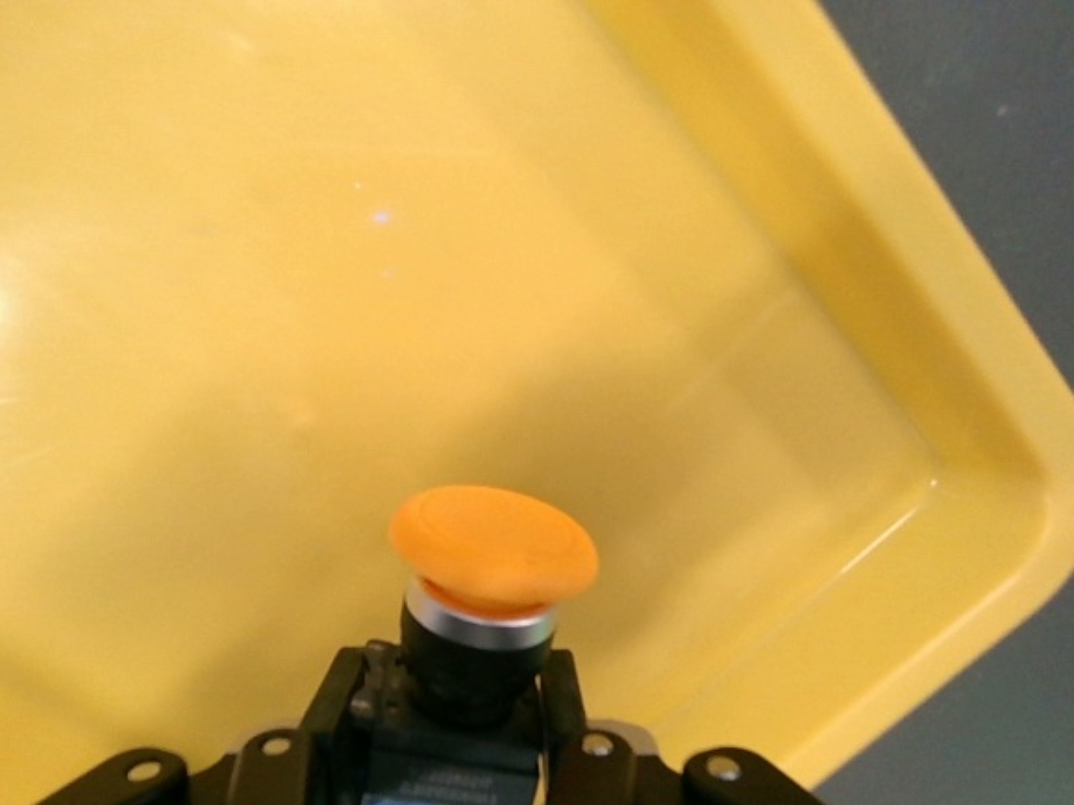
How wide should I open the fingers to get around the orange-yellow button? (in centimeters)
Approx. 3.8 centimeters

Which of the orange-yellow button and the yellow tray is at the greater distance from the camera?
The yellow tray

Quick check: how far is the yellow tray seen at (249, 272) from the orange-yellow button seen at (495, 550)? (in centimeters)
Approx. 8.5 centimeters

